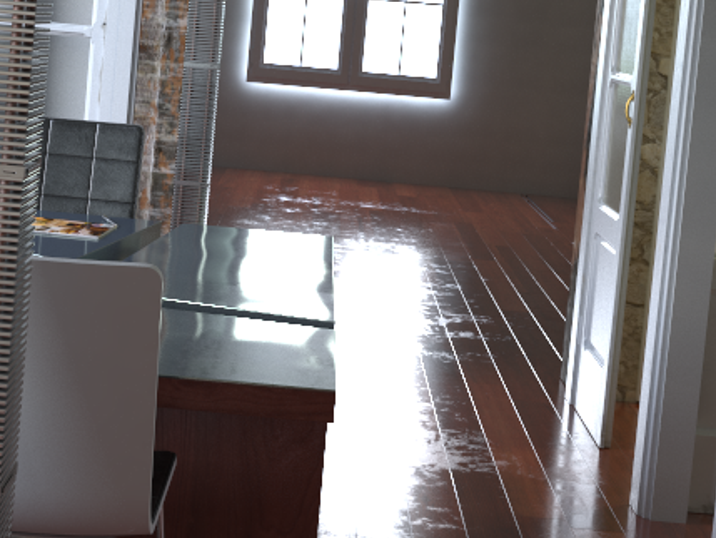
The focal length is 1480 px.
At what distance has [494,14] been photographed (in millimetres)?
11344

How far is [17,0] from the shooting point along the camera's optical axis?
1.74m

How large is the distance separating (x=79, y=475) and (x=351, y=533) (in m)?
1.63

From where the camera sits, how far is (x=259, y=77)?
1129 centimetres

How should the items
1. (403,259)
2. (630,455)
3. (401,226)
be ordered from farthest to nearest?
1. (401,226)
2. (403,259)
3. (630,455)

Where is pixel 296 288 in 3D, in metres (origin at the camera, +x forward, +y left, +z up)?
(3.47, 0.14, -0.04)

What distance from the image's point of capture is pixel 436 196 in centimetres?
1090

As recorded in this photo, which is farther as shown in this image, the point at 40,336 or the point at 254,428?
the point at 254,428

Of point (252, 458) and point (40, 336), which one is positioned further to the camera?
point (252, 458)

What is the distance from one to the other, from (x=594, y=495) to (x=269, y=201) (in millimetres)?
5693

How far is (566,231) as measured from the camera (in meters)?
9.70

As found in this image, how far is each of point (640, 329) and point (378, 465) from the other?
142cm

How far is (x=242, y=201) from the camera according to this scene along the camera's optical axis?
31.7 feet

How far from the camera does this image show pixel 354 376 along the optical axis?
5.42 metres

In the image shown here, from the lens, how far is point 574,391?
5.29 metres

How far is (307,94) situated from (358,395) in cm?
651

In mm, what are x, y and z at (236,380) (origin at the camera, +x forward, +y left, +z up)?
(2605, 213, -191)

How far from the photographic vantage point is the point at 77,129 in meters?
4.36

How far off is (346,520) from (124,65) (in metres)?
1.78

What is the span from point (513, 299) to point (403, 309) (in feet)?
2.40

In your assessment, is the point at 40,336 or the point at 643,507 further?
the point at 643,507

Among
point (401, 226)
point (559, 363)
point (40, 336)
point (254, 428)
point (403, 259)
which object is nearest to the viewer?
point (40, 336)

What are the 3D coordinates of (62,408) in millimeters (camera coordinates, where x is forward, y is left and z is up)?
(2258, 447, -209)
